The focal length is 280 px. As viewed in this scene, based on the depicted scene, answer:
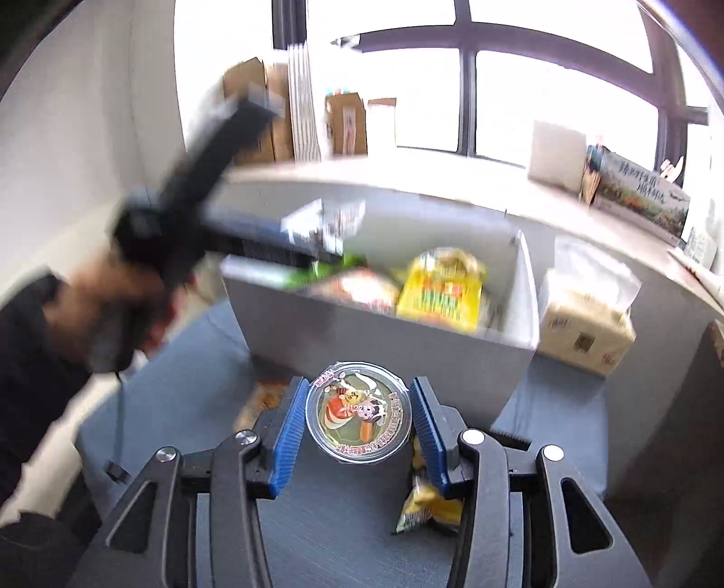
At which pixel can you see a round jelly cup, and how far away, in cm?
(359, 413), 11.9 cm

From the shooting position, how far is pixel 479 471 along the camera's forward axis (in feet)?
0.20

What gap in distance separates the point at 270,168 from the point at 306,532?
77.3cm

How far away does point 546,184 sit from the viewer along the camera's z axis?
1.769ft

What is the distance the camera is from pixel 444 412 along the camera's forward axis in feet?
0.31

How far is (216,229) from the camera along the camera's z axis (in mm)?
136

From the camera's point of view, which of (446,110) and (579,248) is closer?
(579,248)

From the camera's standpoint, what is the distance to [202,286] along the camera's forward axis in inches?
34.04

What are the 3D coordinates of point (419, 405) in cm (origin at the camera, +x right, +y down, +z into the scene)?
(2.5, 3.6, 10.3)

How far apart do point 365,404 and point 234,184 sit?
723mm

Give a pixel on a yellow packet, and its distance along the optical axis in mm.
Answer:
(426,507), 156 mm

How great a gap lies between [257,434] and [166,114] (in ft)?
3.61

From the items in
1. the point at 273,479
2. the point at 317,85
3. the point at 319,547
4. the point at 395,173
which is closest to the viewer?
the point at 273,479

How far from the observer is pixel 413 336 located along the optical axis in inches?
7.77

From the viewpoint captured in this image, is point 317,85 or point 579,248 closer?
point 579,248

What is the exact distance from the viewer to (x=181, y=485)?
57mm

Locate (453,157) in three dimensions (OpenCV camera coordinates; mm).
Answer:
(294, -474, 715)

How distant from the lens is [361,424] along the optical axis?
11.7 cm

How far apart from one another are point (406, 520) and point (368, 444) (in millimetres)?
106
